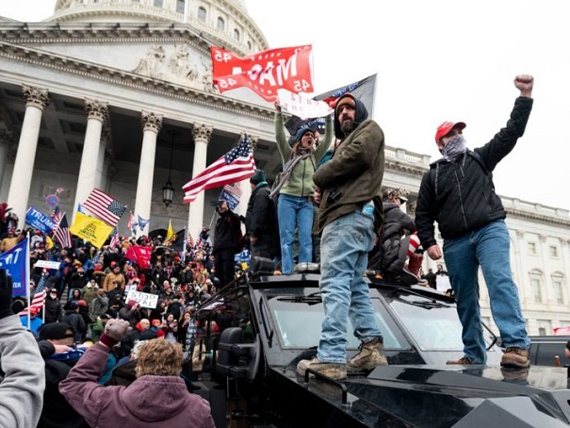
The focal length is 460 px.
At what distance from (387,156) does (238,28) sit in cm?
2817

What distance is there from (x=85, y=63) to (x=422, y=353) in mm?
28071

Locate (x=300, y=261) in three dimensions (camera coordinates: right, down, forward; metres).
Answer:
(0.20, 0.60, 5.83)

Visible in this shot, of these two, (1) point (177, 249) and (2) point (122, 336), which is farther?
(1) point (177, 249)

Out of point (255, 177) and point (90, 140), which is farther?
point (90, 140)

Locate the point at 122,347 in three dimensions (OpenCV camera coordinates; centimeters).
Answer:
(-279, 231, 825)

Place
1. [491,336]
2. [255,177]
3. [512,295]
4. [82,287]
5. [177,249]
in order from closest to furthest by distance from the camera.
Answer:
[512,295] → [491,336] → [255,177] → [82,287] → [177,249]

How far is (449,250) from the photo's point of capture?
370 centimetres

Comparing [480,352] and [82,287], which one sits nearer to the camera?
[480,352]

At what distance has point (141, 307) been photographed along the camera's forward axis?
1290cm

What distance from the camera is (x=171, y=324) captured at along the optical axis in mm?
12028

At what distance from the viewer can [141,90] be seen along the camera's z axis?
28431 mm

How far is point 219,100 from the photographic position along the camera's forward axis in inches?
1177

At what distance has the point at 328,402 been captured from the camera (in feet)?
7.83

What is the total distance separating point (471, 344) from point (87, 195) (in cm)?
2439

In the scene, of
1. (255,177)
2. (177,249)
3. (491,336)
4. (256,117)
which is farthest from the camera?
(256,117)

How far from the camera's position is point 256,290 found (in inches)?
157

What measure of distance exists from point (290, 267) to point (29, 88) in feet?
81.8

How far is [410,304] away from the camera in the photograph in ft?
13.5

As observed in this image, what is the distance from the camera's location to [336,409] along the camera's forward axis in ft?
7.54

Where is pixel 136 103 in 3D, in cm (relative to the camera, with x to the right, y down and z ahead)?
(-878, -657, 2823)

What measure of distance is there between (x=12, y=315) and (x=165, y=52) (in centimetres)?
3045

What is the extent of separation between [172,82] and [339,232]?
27.8 metres
